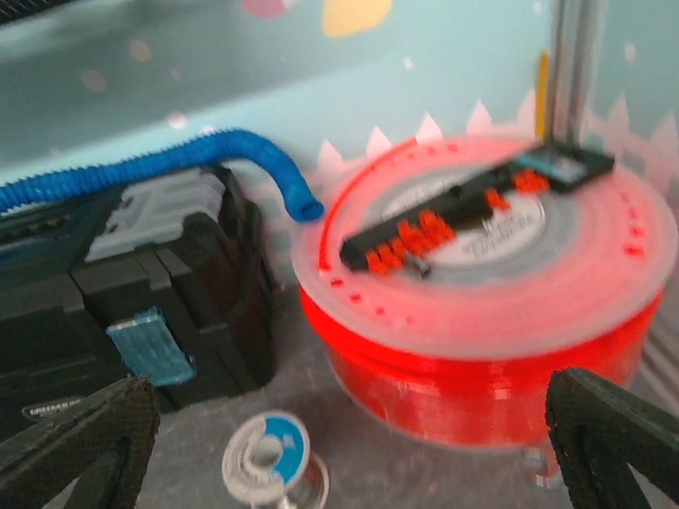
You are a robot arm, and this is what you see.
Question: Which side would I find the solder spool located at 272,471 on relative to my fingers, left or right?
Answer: Left.

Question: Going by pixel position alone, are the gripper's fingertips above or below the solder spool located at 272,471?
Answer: Above.

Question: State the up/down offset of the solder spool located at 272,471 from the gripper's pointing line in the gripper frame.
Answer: 19cm down.

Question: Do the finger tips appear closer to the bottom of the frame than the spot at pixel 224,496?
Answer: No.

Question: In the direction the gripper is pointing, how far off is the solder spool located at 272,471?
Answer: Roughly 11cm.

